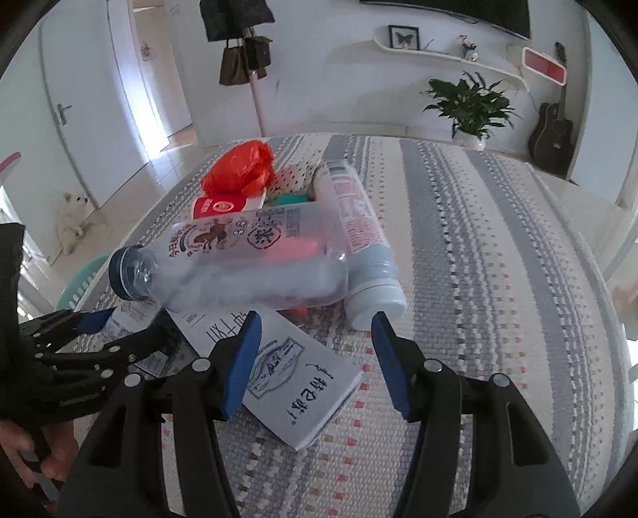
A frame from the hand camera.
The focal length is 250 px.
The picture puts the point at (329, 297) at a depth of 0.140 m.
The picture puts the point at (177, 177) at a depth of 1.377 m.
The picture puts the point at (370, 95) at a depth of 1.223 m.
